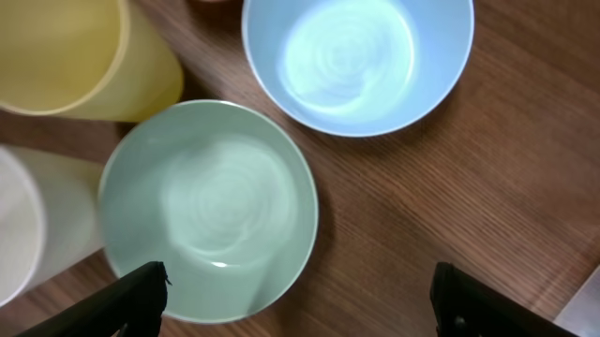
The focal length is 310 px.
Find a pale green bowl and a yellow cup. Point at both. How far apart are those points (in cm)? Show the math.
Pale green bowl: pixel (211, 211), depth ≈ 21.0 cm
Yellow cup: pixel (65, 56), depth ≈ 17.9 cm
Difference across the image ≈ 12.4 cm
Depth difference = 21.0 − 17.9 = 3.1 cm
Distance = √(difference across the image² + depth difference²) = √(12.4² + 3.1²) = 12.8 cm
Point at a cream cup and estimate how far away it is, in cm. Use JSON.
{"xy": [33, 229], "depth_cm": 12.7}
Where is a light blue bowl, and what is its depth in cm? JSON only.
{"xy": [355, 61], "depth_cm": 20.4}
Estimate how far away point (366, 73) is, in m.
0.204
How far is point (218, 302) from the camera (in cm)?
18.2
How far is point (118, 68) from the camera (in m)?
0.129
